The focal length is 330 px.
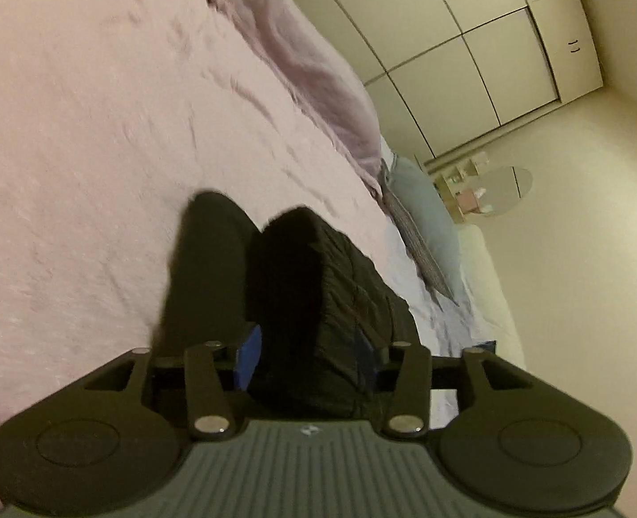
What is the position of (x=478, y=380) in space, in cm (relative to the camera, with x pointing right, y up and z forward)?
(4.1, -3.1, 7.5)

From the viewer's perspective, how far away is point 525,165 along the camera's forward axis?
1741 millimetres

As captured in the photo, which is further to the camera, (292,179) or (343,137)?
(343,137)

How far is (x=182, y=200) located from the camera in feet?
0.728

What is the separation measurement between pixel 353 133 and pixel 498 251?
1296 mm

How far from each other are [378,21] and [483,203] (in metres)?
1.187

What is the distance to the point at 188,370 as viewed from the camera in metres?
0.083

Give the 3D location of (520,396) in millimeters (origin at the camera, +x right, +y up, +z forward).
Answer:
(48, -33, 64)

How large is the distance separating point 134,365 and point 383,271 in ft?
1.973

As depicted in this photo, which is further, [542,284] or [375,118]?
[542,284]

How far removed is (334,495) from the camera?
1.74 inches

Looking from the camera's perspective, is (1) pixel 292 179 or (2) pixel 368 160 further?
(2) pixel 368 160

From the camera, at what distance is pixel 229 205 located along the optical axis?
0.251 meters

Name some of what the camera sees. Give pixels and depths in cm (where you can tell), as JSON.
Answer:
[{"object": "blue-grey pillow", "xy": [426, 214], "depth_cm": 82.2}, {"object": "pink pillow", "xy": [306, 54], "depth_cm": 56.2}, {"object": "pink bed cover", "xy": [71, 143], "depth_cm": 14.6}, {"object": "black garment", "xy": [209, 268], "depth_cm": 20.3}, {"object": "mirror", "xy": [493, 188]}]

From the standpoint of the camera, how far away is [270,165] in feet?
1.359

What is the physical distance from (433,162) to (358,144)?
158.5cm

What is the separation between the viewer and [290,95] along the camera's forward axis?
58.5 centimetres

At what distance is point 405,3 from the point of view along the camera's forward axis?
1358mm
